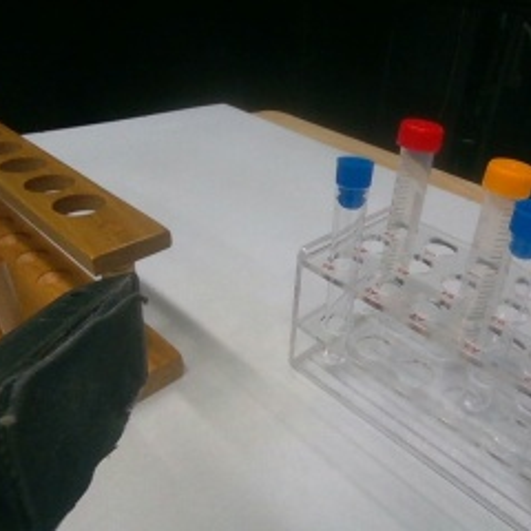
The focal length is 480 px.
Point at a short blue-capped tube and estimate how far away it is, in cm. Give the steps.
Location: (355, 167)
Edge pixels: (355, 158), (355, 209)
Apparent span = 209 - 158 = 51 px
Physical span ≈ 2.2 cm
Distance = focal length · physical span / apparent span = 480 · 2.2 / 51 = 20.7 cm
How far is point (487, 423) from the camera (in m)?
0.20
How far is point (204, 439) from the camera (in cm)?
21.9
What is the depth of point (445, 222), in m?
0.44
